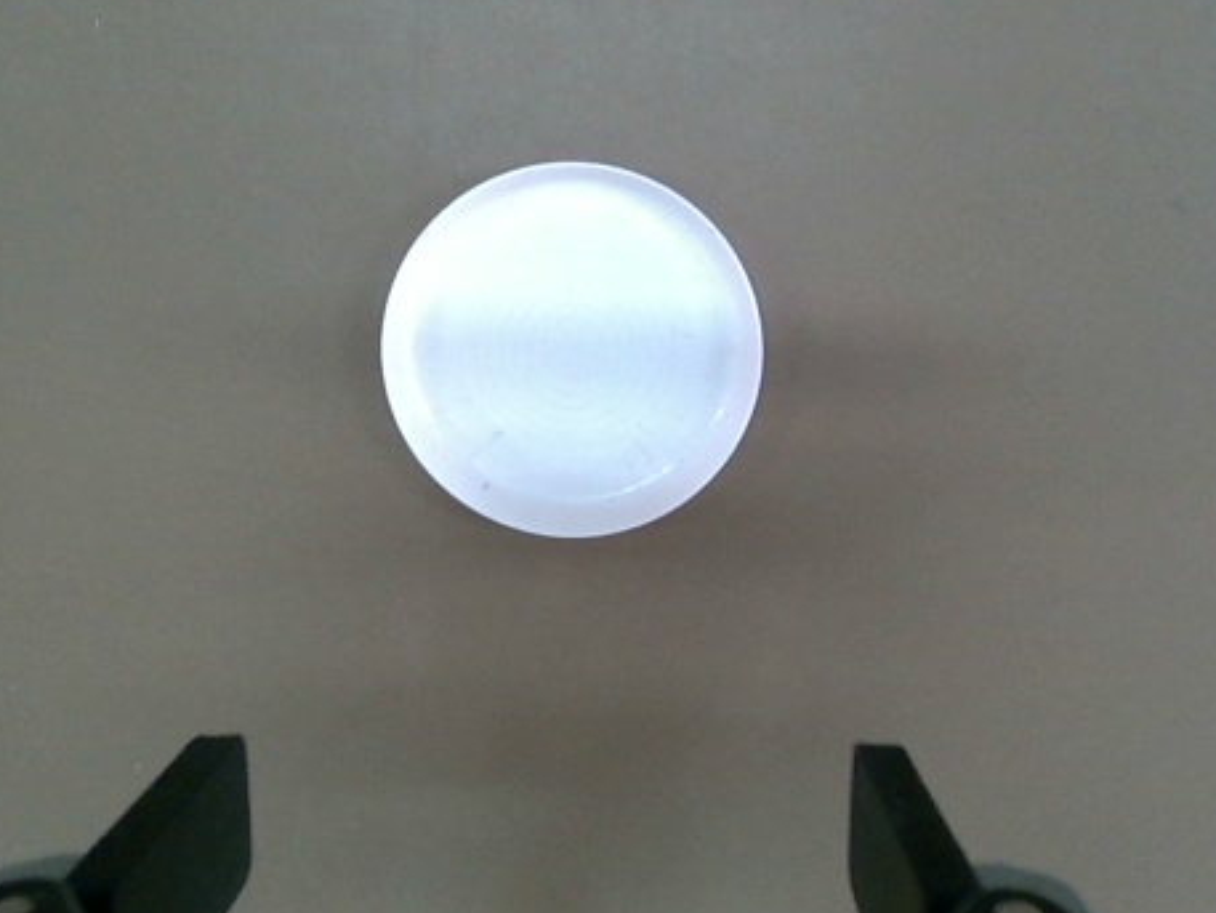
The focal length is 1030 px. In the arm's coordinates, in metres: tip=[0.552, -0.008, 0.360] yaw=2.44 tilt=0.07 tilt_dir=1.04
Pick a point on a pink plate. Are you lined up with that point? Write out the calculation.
Pink plate: at (570, 350)
Going straight down, the gripper lands at: (589, 380)
Gap right in the image: about -0.009 m
Gap up in the image: about 0.015 m
Image right, in the arm's axes = (cos(yaw), sin(yaw)) = (cos(2.44), sin(2.44)) = (-0.764, 0.645)
Image up, in the arm's axes = (-sin(yaw), cos(yaw)) = (-0.645, -0.764)
Move = gap right * image right + gap up * image up = -0.009 * (-0.764, 0.645) + 0.015 * (-0.645, -0.764) = (-0.003, -0.017) m
New position = tip + move = (0.552, -0.008) + (-0.003, -0.017) = (0.549, -0.025) m
Distance to move = sqrt((-0.003)^2 + (-0.017)^2) = 0.017 m
Lined up (within 0.02 m)? 0.017 < 0.02, so yes
